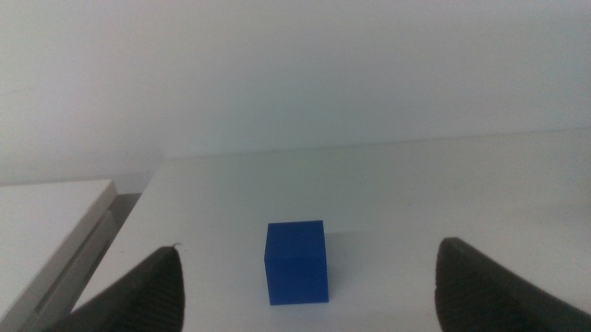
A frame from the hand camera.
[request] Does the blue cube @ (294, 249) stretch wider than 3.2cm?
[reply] Yes.
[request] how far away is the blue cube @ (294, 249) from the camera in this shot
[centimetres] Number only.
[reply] 34.4
